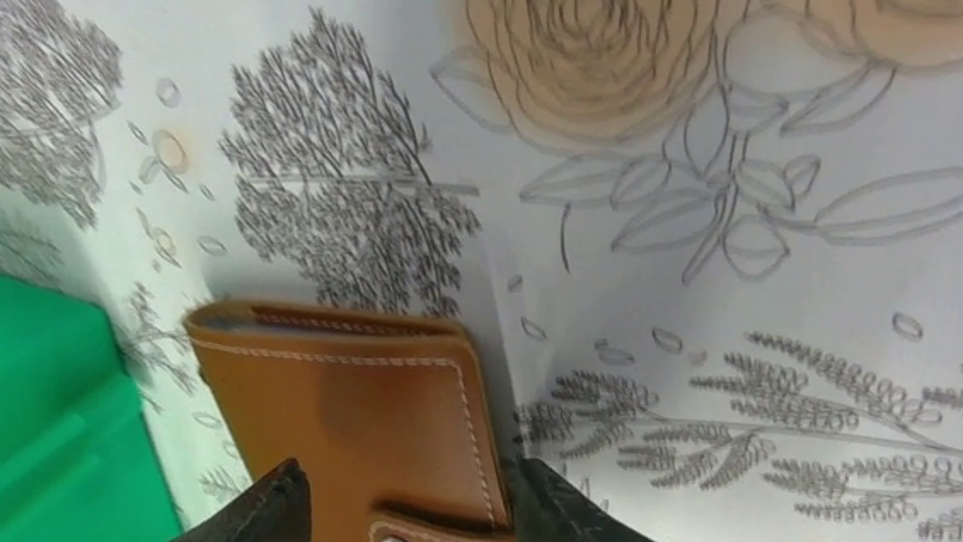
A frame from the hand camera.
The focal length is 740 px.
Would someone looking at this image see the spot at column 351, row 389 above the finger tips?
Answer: Yes.
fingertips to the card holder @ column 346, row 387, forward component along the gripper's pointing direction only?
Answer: Approximately 1.3 cm.
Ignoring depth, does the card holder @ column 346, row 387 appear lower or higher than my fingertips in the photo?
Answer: Higher.
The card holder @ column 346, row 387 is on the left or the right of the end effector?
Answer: Left.
